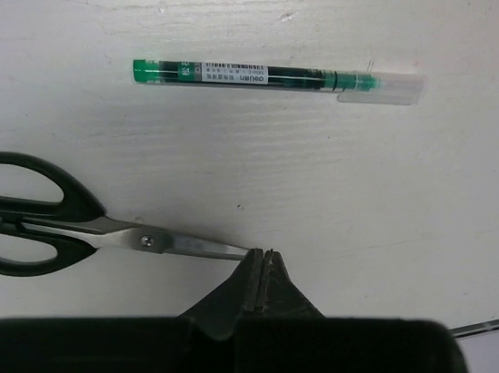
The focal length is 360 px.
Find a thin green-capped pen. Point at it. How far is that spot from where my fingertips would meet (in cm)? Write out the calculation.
Where the fingertips would meet: at (264, 258), depth ≈ 14.9 cm
Thin green-capped pen: at (390, 88), depth ≈ 18.7 cm
Forward = object depth − fingertip depth = 18.7 − 14.9 = 3.8 cm
Right of the fingertips ≈ 6.5 cm
Down from the fingertips ≈ -8.5 cm
Total distance = √(forward² + right² + down²) = √(3.8² + 6.5² + (-8.5)²) = 11.4 cm
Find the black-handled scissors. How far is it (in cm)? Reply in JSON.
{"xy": [73, 224], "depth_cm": 17.6}
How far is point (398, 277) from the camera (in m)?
0.250
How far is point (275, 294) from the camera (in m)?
0.095
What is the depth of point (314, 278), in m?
0.234
